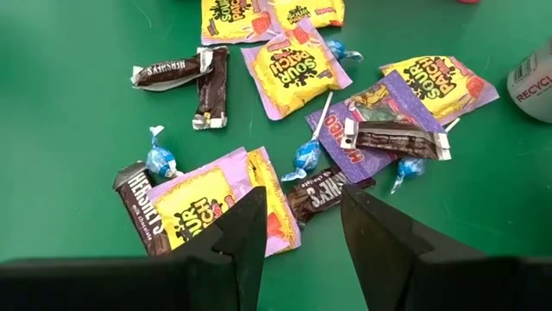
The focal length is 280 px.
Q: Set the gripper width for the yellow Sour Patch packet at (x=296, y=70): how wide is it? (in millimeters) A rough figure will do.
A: about 73 mm
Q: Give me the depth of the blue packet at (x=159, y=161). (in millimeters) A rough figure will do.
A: about 218 mm
